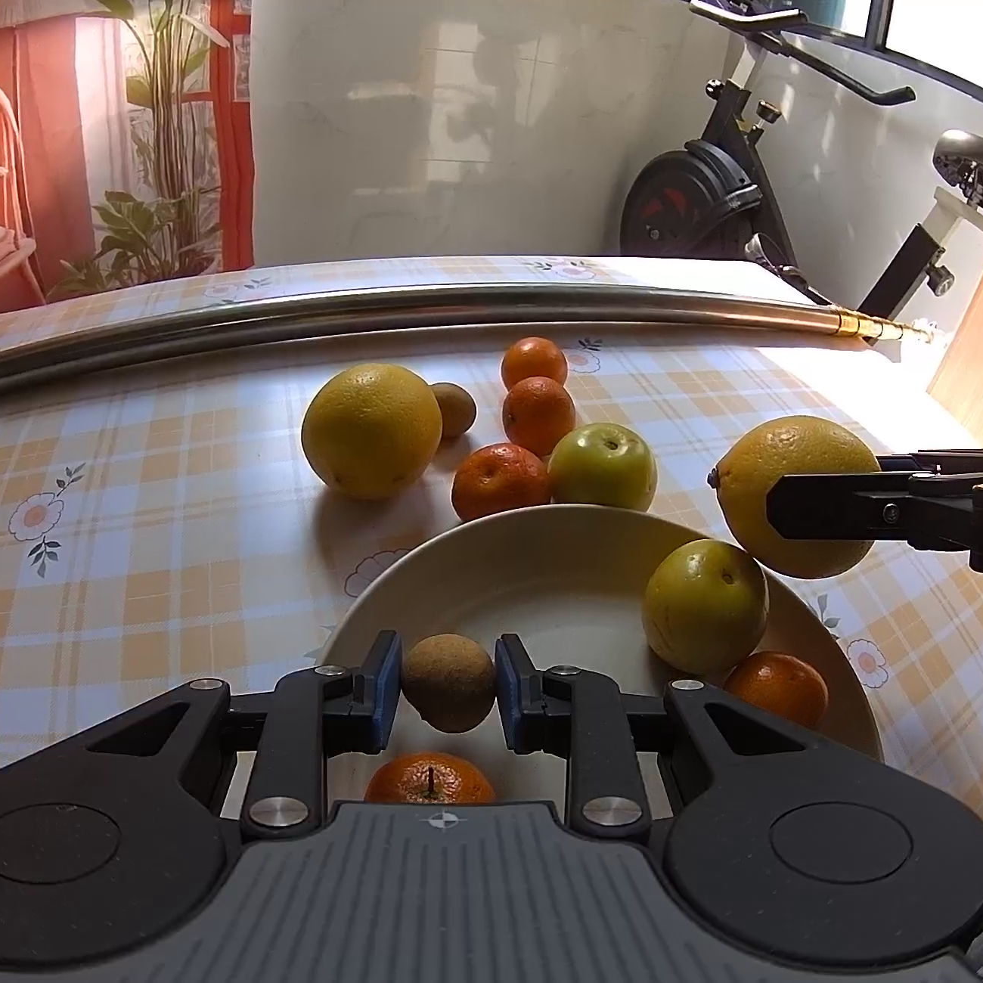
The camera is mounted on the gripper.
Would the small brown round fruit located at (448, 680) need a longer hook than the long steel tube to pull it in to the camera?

no

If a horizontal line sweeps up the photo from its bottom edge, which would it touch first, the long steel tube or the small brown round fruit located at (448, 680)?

the small brown round fruit

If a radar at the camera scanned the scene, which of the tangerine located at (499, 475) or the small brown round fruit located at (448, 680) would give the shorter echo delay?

the small brown round fruit

